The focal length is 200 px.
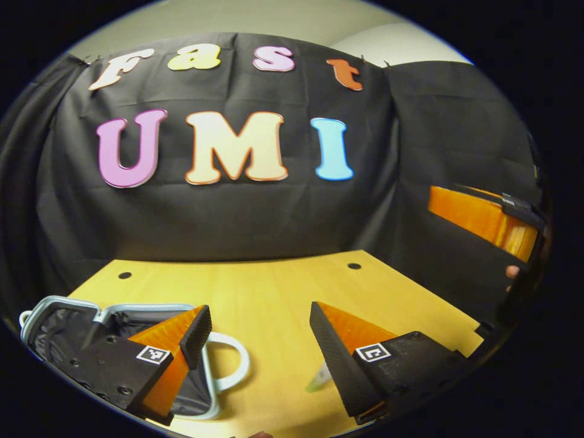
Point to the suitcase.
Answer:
(73, 322)

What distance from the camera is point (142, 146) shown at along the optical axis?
451 millimetres

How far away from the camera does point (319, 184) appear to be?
69.2cm

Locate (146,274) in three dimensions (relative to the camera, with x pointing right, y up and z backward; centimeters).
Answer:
(-46.6, -21.0, -48.2)

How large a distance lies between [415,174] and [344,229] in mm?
468

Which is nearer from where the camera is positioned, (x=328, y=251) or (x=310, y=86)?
(x=310, y=86)

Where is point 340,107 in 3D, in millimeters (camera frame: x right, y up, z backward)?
(211, 492, -638)

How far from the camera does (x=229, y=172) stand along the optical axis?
58.2cm

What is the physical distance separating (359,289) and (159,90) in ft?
3.27

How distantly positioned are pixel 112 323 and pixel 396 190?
3.667 feet

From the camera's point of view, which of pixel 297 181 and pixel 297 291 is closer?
pixel 297 291

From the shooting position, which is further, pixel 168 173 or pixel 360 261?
pixel 360 261

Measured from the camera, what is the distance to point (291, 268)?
0.64 m

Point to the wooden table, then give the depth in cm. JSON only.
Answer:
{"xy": [261, 286], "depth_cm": 51.9}

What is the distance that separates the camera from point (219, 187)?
58.5cm

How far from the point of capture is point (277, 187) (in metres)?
0.65

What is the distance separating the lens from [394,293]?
481 millimetres

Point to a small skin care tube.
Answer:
[318, 378]

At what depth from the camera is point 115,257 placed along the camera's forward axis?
52.6 centimetres

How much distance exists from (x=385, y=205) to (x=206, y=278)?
0.79m
